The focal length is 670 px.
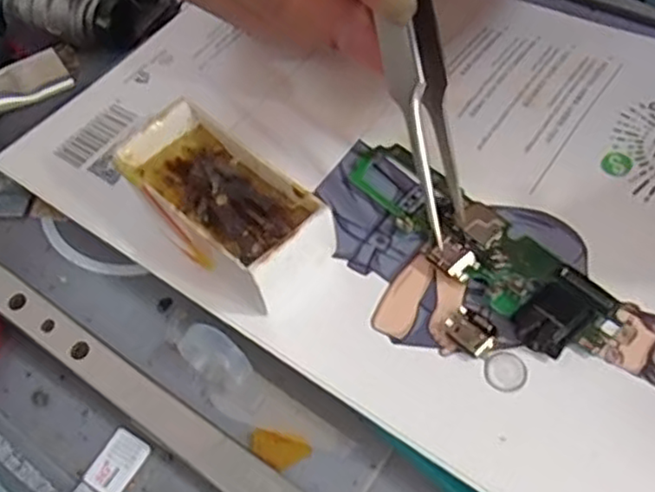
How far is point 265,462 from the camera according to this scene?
0.13 m

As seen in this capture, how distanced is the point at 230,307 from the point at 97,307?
0.134ft

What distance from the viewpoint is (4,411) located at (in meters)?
0.15

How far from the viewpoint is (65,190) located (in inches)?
6.53

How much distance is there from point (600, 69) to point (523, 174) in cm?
3.8

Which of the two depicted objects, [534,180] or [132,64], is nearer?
[534,180]

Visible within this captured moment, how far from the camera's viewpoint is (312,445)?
135 mm

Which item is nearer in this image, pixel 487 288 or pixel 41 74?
pixel 487 288

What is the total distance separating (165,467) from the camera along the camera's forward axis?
138mm

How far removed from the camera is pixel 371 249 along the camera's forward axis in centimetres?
14.4

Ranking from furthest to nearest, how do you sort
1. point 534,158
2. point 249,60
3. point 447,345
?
point 249,60 → point 534,158 → point 447,345

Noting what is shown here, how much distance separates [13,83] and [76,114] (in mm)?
20

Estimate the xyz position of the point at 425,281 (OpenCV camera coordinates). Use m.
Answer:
(0.020, 0.007, 0.137)

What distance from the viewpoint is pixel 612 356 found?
0.12 meters

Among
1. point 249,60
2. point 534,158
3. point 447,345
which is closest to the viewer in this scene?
point 447,345

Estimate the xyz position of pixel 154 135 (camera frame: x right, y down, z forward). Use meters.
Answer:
(-0.038, -0.024, 0.147)

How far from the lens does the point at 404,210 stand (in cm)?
14.8

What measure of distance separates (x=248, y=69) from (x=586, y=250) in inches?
3.93

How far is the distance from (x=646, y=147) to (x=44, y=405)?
0.471ft

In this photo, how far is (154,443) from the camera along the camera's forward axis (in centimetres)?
14.1

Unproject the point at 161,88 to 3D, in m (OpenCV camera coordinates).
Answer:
(-0.045, -0.043, 0.184)

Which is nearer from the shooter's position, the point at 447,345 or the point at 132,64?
the point at 447,345
